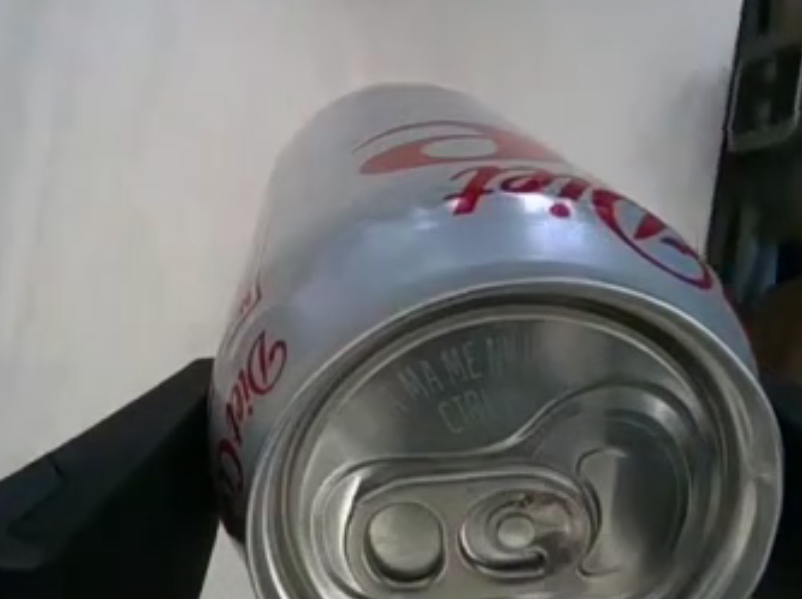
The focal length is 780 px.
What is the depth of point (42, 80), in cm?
33.1
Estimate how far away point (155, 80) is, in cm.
33.7
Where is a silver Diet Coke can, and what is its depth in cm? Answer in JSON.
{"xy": [509, 422], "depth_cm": 8.5}
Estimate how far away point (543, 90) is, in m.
0.357
